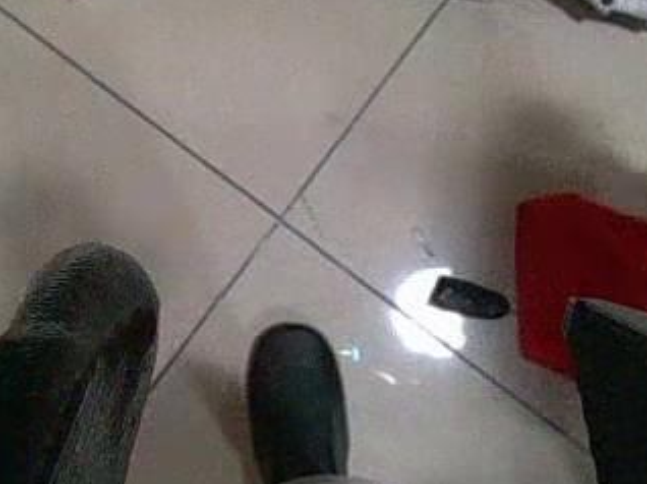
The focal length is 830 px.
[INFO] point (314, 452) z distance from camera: 56.4cm.
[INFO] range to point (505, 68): 63.6cm.
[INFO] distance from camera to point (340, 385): 61.1cm.
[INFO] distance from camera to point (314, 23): 62.6cm.
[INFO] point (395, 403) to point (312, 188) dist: 17.7cm.
